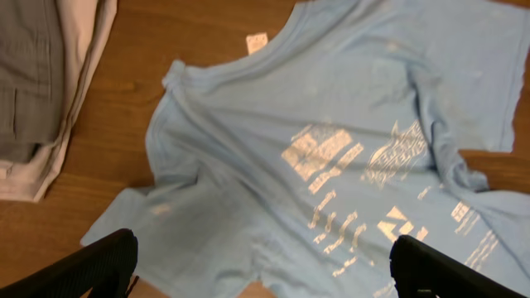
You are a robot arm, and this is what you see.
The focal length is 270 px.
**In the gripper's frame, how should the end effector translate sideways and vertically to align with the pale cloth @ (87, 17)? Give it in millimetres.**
left 189 millimetres / up 74 millimetres

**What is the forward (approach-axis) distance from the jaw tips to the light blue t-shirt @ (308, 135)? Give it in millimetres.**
248 millimetres

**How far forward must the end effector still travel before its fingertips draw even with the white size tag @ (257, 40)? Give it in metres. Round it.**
0.29 metres

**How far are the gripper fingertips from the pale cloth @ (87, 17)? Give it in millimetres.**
316 millimetres

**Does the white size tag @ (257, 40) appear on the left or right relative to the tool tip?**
left

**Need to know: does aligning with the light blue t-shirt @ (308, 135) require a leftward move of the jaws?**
no

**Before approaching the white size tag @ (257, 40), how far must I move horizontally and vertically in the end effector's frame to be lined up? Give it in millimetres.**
left 12 millimetres / up 48 millimetres

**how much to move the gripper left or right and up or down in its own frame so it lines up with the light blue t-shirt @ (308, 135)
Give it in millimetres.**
right 54 millimetres / down 63 millimetres

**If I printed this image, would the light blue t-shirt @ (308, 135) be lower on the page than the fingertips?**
no

